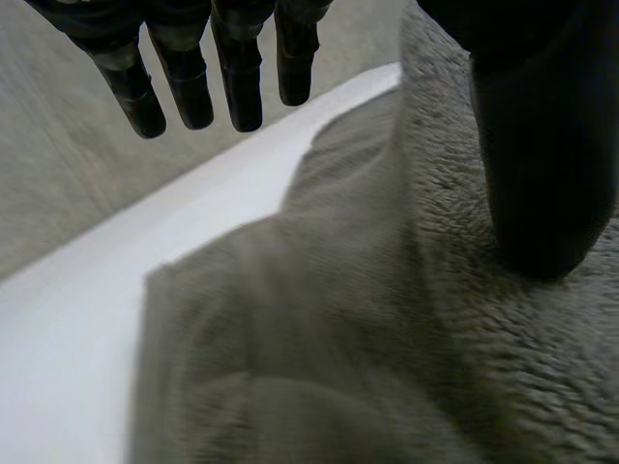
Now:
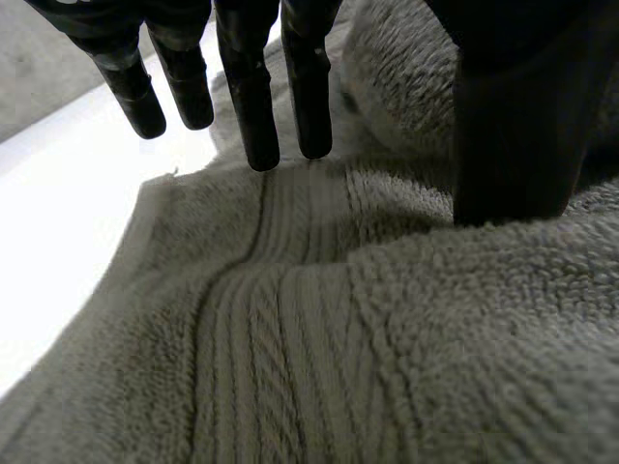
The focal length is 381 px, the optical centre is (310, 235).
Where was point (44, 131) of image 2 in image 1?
[211, 170]
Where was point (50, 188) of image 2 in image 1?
[213, 226]
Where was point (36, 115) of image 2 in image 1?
[207, 155]
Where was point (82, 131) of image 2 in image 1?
[244, 173]
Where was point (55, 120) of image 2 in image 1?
[222, 160]
